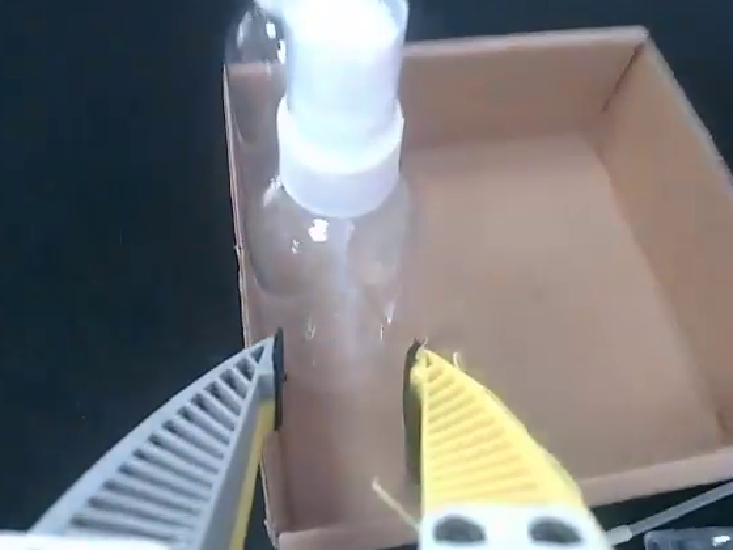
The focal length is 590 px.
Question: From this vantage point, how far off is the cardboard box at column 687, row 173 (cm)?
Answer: 21.3 cm

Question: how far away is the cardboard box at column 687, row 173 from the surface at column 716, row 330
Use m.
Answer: 0.055 m

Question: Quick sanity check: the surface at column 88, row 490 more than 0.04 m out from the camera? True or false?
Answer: True

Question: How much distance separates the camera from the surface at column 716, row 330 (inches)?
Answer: 8.3 in

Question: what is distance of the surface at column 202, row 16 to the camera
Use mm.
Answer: 291 mm

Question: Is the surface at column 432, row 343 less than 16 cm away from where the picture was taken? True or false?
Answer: False

